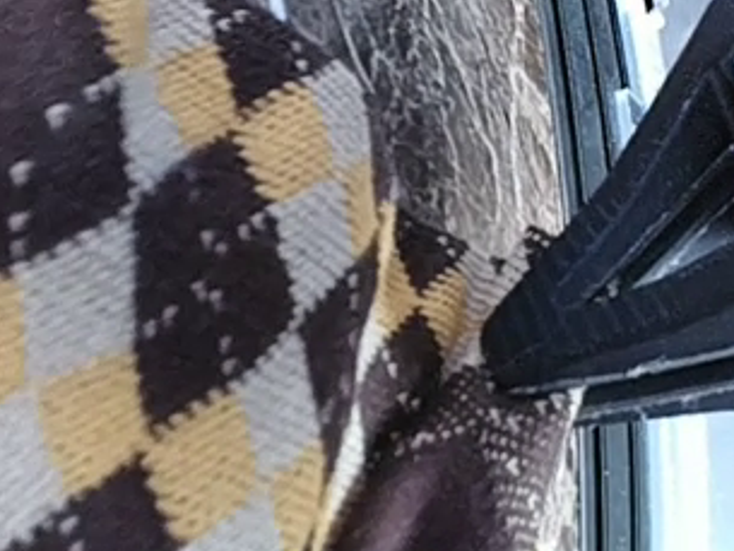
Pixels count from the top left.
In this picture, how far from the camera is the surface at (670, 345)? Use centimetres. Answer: 11.2 centimetres.
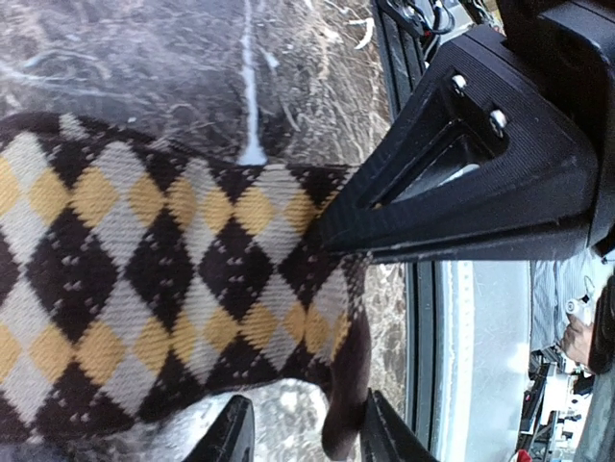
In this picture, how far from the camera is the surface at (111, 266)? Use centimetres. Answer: 7.8 centimetres.
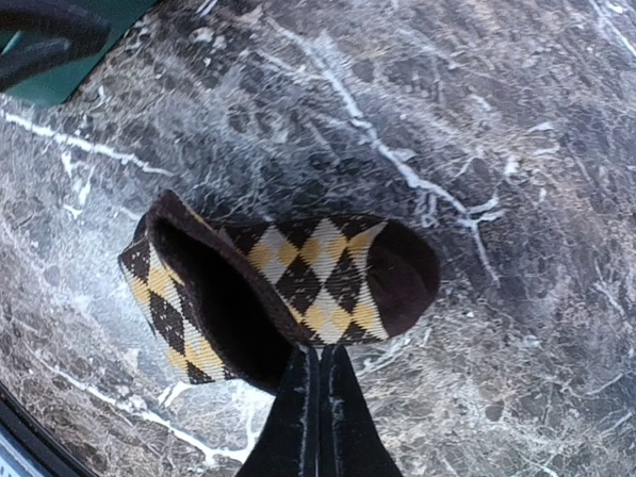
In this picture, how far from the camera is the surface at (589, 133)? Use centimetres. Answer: 21.5 centimetres.
